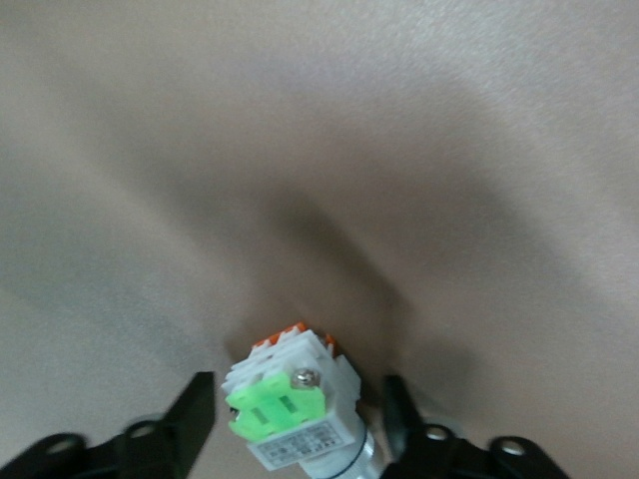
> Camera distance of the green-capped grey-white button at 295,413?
12.7 centimeters
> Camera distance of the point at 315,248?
13.4 centimeters
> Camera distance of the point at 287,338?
14.1 centimeters
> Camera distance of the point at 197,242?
13.9 centimeters
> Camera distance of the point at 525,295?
13.0 centimeters
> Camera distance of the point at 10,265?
15.5 centimeters
